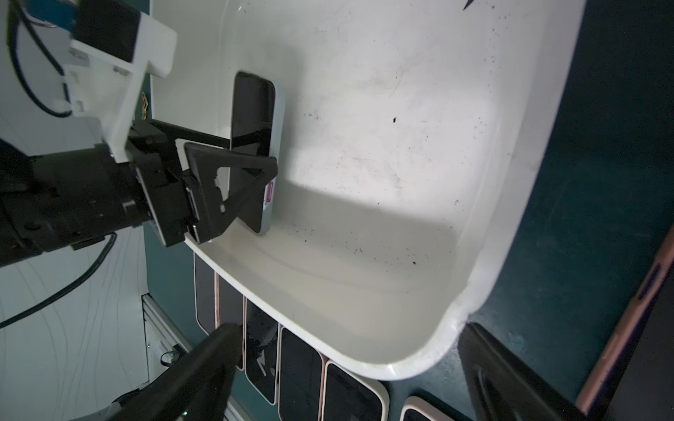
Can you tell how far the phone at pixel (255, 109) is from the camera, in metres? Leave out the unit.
0.230
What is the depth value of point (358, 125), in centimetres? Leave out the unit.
21.6
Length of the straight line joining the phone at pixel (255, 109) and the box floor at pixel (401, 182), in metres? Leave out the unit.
0.154
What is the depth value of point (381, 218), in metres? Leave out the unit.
0.214
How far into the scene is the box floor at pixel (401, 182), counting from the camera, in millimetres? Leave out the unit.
200
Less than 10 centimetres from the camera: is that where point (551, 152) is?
no
